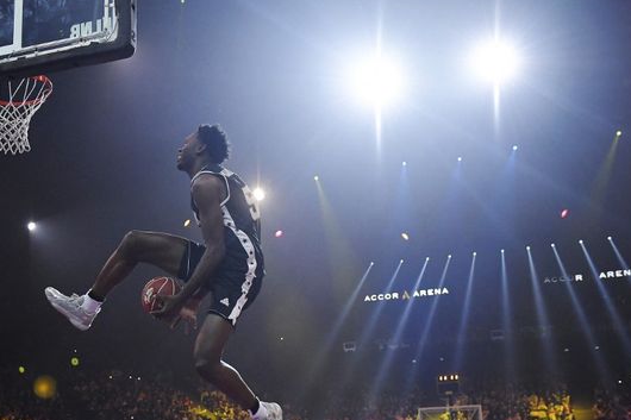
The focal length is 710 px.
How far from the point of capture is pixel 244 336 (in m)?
17.7

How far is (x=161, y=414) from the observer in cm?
1652

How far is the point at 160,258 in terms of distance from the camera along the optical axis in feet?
14.3

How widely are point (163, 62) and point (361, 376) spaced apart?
362 inches

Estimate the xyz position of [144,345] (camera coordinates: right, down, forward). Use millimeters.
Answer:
(-4350, 3454, 17902)

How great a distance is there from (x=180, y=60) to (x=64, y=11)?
7138mm

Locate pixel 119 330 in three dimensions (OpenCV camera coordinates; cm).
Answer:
(-492, 302, 1766)

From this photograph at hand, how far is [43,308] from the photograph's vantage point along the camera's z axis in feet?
55.2

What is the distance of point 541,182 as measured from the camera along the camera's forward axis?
554 inches

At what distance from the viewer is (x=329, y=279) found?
673 inches

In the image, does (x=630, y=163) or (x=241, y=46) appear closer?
(x=241, y=46)

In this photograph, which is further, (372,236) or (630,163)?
(372,236)

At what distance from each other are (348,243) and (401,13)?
6.87 m

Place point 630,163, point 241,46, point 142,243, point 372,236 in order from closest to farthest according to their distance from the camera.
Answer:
1. point 142,243
2. point 241,46
3. point 630,163
4. point 372,236

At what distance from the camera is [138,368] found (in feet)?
57.8

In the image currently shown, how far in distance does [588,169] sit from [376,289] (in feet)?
19.4

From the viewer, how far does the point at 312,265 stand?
16.8 meters

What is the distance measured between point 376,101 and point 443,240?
5077mm

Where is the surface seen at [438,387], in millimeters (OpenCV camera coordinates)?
(2771, 3993, 16044)

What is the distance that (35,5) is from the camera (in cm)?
432

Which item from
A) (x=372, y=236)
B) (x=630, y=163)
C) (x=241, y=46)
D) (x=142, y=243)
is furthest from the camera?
(x=372, y=236)

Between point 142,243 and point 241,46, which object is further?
point 241,46

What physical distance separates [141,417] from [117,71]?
29.3ft
